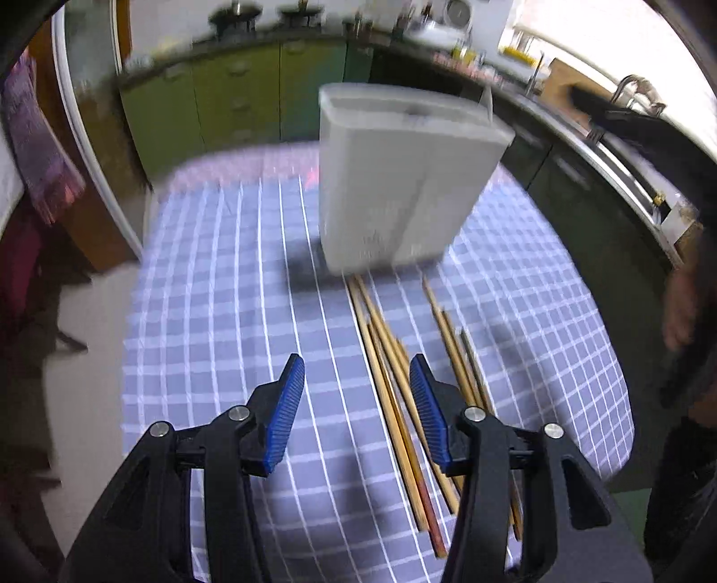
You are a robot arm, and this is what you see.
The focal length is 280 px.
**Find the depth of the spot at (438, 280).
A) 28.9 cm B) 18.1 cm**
A)

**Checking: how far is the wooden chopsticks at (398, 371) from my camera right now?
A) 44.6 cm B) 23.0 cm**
B)

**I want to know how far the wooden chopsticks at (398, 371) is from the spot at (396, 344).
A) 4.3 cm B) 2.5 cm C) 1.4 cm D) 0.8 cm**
B)

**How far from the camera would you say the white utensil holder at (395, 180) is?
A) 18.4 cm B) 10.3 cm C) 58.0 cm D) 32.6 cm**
A)

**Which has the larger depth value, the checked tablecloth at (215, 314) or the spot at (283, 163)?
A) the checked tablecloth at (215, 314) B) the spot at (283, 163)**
B)

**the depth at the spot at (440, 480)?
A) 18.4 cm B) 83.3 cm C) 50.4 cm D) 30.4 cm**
A)

